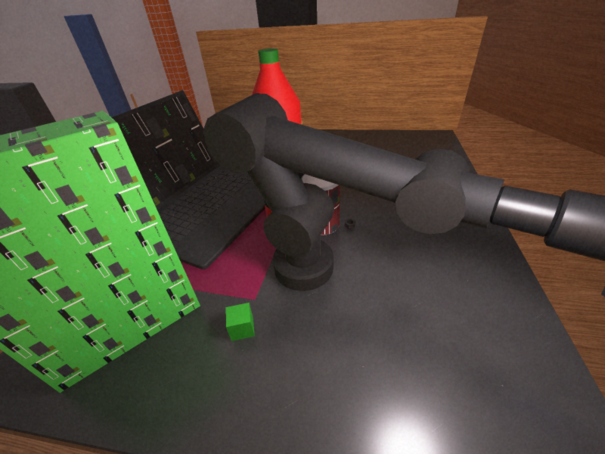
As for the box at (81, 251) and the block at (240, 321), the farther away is the block.
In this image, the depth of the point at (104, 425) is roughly 13.7 inches.
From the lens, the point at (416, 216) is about 14.6 inches away.
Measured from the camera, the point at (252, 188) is 28.2 inches away.
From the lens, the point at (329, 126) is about 39.6 inches away.
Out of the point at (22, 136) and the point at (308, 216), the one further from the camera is the point at (308, 216).
